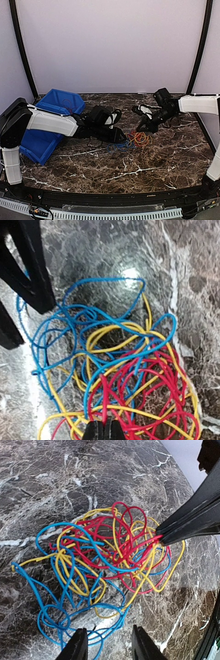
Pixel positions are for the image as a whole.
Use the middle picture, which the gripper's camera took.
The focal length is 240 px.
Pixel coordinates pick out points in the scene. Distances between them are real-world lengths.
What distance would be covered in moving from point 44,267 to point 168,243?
12.7cm

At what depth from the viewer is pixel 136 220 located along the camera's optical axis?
21.8 centimetres

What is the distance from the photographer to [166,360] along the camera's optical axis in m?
0.179

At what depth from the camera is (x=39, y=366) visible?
0.646 ft

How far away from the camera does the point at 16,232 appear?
11.9 centimetres

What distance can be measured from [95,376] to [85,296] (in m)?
0.075

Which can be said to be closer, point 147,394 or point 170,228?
point 147,394

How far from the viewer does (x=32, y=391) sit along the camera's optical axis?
0.196 meters

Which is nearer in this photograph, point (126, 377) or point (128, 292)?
point (126, 377)

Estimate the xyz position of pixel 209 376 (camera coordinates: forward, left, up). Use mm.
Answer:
(172, -77, -38)

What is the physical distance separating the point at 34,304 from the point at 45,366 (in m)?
0.068

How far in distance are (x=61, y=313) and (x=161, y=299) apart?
0.088 meters

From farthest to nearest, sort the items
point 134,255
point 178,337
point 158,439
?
point 134,255, point 178,337, point 158,439

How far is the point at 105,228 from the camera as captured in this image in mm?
223

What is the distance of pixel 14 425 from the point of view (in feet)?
0.626

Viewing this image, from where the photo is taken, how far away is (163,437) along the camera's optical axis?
167 millimetres

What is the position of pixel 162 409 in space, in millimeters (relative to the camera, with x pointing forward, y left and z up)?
(174, -40, -62)
